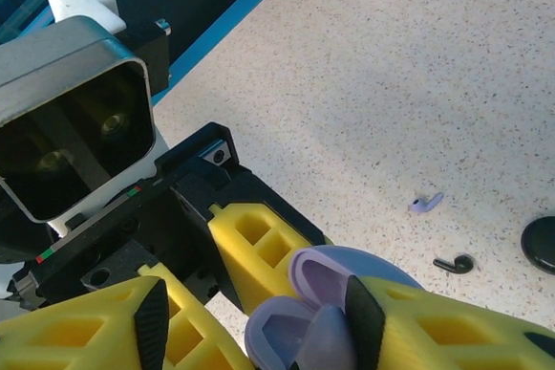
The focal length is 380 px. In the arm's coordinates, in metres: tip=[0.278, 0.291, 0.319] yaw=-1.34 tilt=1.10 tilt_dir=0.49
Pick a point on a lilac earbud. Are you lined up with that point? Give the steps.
Lilac earbud: pixel (419, 206)
Spot straight below the gripper: (277, 303)
Error right in the picture ≈ 0.037 m
Error up in the picture ≈ 0.139 m
Picture right, in the arm's axes = (cos(yaw), sin(yaw)) = (cos(-1.34), sin(-1.34)) = (0.229, -0.973)
Picture up, in the arm's axes = (-sin(yaw), cos(yaw)) = (0.973, 0.229)
Move = error right × picture right + error up × picture up = 0.037 × (0.229, -0.973) + 0.139 × (0.973, 0.229) = (0.144, -0.004) m
Goal = tip + move = (0.278, 0.291) + (0.144, -0.004) = (0.422, 0.287) m
Distance to move = √(0.144² + (-0.004)²) = 0.144 m
Lined up (within 0.02 m)? 0.144 ≥ 0.02, so no
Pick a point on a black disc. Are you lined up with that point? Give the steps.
Black disc: pixel (539, 234)
Spot straight below the gripper: (277, 303)
Error right in the picture ≈ 0.122 m
Error up in the picture ≈ 0.091 m
Picture right, in the arm's axes = (cos(yaw), sin(yaw)) = (cos(-1.34), sin(-1.34)) = (0.229, -0.973)
Picture up, in the arm's axes = (-sin(yaw), cos(yaw)) = (0.973, 0.229)
Move = error right × picture right + error up × picture up = 0.122 × (0.229, -0.973) + 0.091 × (0.973, 0.229) = (0.116, -0.098) m
Goal = tip + move = (0.278, 0.291) + (0.116, -0.098) = (0.394, 0.193) m
Distance to move = √(0.116² + (-0.098)²) = 0.152 m
Lined up (within 0.02 m)? 0.152 ≥ 0.02, so no
